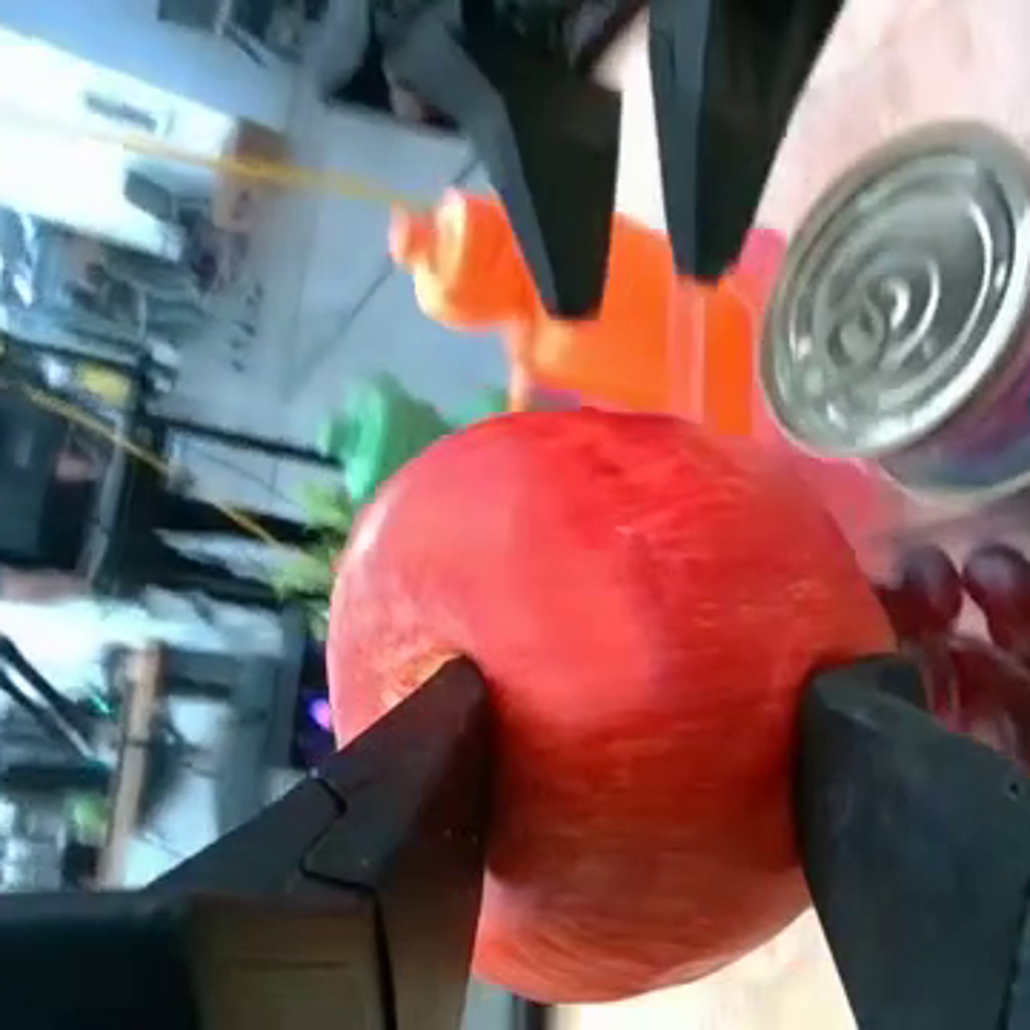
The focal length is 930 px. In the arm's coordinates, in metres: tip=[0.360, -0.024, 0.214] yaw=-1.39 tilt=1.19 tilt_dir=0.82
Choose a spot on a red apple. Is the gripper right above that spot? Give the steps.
Red apple: at (593, 688)
Going straight down, the gripper lands at: (628, 685)
Error right in the image: about 0.007 m (measured parallel to the ground, though from here the point appears left of the landing spot)
Error up in the image: about -0.004 m
Image right, in the arm's axes = (cos(yaw), sin(yaw)) = (cos(-1.39), sin(-1.39)) = (0.180, -0.984)
Image up, in the arm's axes = (-sin(yaw), cos(yaw)) = (0.984, 0.180)
Move = error right * image right + error up * image up = 0.007 * (0.180, -0.984) + (-0.004) * (0.984, 0.180) = (-0.003, -0.008) m
Goal = tip + move = (0.360, -0.024) + (-0.003, -0.008) = (0.357, -0.032) m
Distance to move = sqrt((-0.003)^2 + (-0.008)^2) = 0.009 m
Lined up (within 0.02 m)? 0.009 < 0.02, so yes
